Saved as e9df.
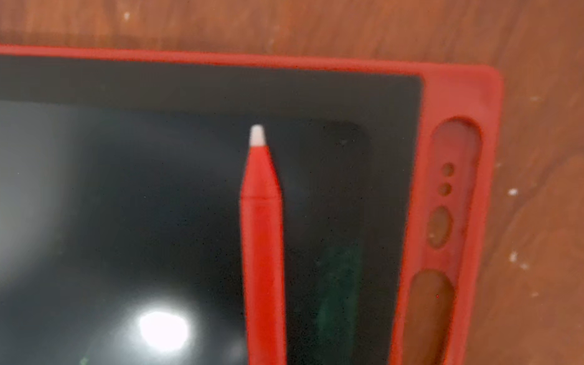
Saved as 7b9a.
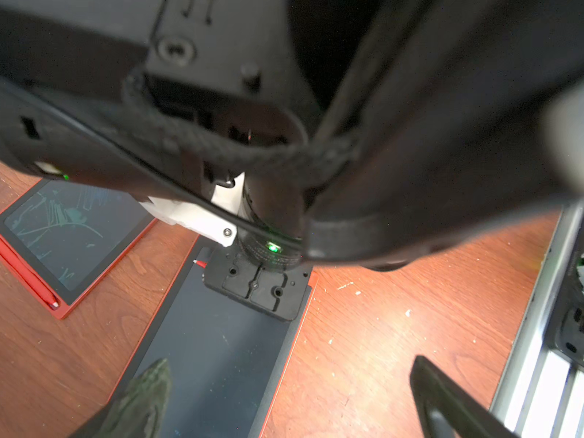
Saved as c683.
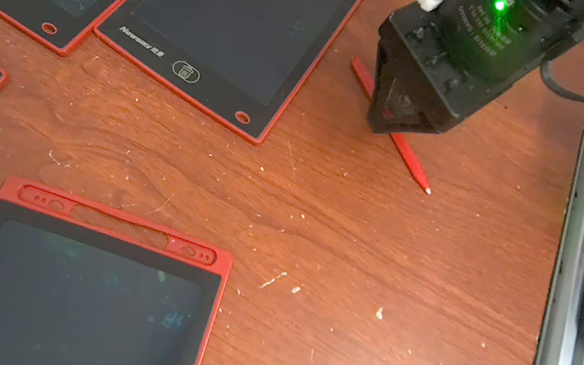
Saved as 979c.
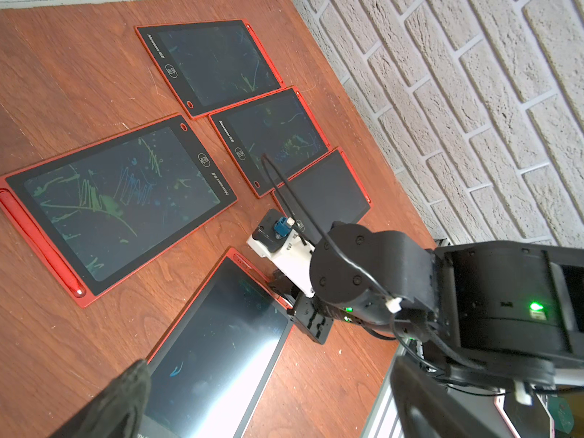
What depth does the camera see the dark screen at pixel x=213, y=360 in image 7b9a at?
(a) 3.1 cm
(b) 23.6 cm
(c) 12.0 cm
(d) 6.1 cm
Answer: b
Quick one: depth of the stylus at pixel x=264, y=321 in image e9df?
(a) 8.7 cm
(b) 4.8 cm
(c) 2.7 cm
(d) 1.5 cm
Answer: a
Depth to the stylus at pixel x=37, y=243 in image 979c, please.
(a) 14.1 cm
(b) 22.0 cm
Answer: b
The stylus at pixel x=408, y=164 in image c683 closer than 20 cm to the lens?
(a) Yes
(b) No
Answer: b
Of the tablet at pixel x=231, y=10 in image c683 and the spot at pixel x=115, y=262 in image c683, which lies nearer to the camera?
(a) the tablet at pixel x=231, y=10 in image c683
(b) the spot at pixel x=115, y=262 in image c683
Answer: b
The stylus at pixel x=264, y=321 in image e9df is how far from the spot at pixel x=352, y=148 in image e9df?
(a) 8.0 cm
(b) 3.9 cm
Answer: b
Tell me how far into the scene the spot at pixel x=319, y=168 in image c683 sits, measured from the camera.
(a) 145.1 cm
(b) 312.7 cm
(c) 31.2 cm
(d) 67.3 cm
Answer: c
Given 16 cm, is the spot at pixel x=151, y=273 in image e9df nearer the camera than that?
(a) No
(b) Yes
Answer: b
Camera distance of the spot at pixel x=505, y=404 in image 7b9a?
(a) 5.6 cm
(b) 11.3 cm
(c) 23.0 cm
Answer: c
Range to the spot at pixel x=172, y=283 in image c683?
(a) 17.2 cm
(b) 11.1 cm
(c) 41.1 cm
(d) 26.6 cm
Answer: d
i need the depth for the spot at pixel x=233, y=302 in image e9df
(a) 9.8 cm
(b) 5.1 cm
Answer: a
